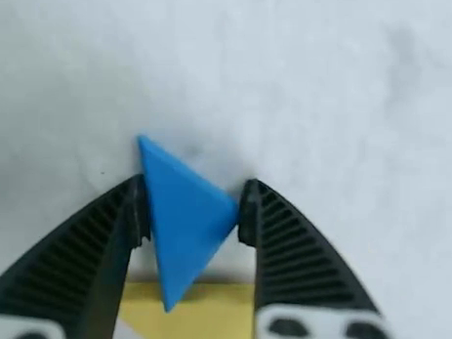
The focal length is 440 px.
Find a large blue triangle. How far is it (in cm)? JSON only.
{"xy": [194, 215], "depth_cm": 11.8}
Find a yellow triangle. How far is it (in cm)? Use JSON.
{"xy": [207, 327], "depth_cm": 13.2}
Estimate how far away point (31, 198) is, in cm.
12.6
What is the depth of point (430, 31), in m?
0.11
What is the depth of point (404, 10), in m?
0.11
